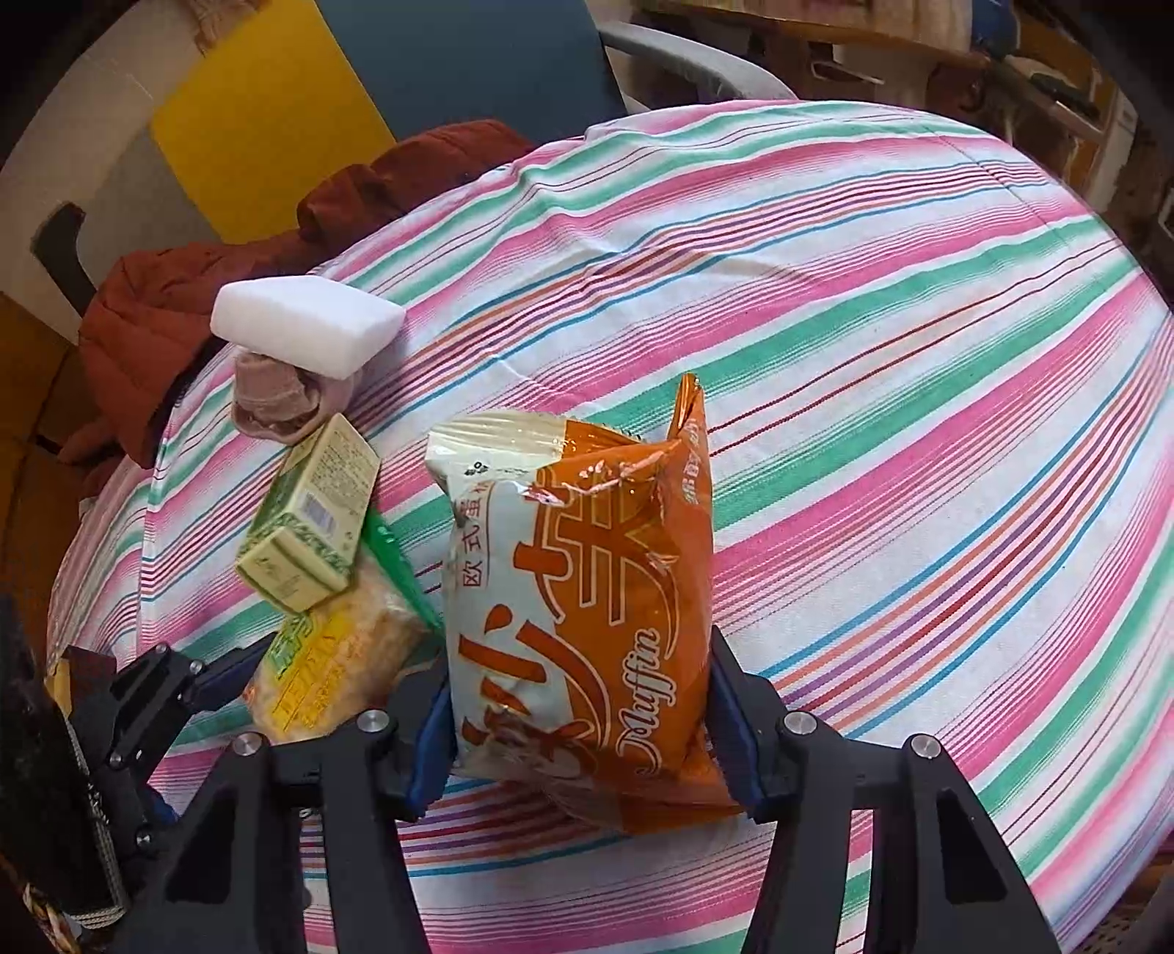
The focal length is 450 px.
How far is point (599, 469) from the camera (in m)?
0.085
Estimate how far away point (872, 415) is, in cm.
13.0
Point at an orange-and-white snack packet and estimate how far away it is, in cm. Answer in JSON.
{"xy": [580, 544], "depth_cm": 8.1}
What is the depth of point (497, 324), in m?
0.182
